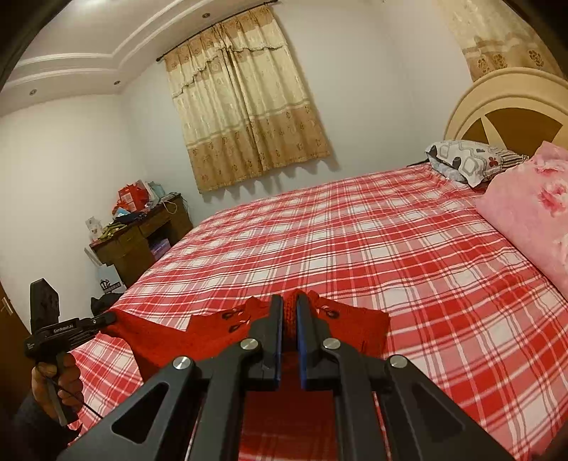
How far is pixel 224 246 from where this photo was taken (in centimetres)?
88.0

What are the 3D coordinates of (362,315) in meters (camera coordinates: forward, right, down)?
(0.364, 0.134, 0.127)

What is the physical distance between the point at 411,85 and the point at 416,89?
14.4cm

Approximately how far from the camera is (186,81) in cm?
171.7

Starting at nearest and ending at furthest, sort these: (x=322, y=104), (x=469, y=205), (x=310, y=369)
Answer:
(x=310, y=369) → (x=469, y=205) → (x=322, y=104)

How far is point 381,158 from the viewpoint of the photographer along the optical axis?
1.898 meters

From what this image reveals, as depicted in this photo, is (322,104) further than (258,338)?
Yes

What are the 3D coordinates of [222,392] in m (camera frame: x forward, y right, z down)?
(0.056, -0.021, 0.047)

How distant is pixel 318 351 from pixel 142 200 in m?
2.710

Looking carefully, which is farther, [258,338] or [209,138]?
[209,138]

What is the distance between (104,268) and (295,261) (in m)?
2.107

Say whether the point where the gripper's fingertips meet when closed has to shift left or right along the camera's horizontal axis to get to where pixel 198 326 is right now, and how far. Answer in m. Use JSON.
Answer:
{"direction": "left", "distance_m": 0.212}

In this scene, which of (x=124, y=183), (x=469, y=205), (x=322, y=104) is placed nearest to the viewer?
(x=469, y=205)

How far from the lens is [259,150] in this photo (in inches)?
78.11

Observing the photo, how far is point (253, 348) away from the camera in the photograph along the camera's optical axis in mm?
77

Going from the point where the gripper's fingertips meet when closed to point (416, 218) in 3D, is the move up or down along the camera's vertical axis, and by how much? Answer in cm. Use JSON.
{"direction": "up", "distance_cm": 11.9}

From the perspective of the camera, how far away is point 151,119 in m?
2.027

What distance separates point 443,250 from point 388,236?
0.573ft

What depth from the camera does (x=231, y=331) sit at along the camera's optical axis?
0.435m

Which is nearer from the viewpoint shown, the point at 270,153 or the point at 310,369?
the point at 310,369

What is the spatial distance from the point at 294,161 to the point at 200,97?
129.5 centimetres

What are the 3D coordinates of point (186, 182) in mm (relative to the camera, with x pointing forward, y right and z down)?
(2366, -1228, -757)

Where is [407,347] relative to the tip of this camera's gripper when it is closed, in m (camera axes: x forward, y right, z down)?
(0.154, 0.190, 0.127)

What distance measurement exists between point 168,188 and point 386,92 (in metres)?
2.721

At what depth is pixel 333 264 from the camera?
550 mm

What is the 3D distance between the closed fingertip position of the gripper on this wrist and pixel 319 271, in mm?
418

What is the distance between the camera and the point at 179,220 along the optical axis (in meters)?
2.376
